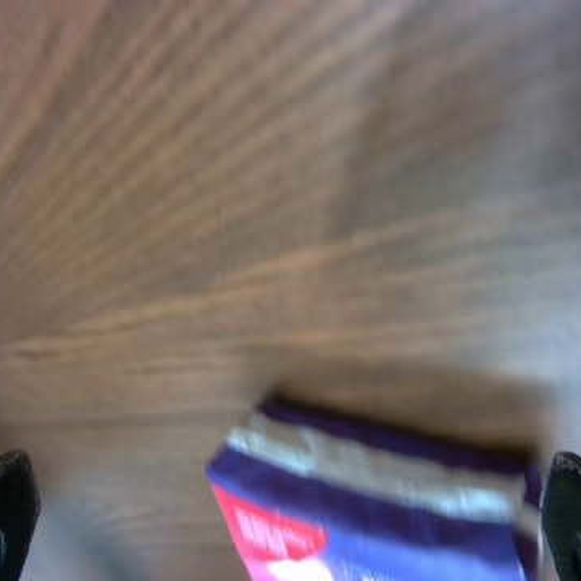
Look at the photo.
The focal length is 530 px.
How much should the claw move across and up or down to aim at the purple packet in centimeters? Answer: 2.8 to the right, 8.7 down
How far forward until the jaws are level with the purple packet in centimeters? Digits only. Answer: 7.7
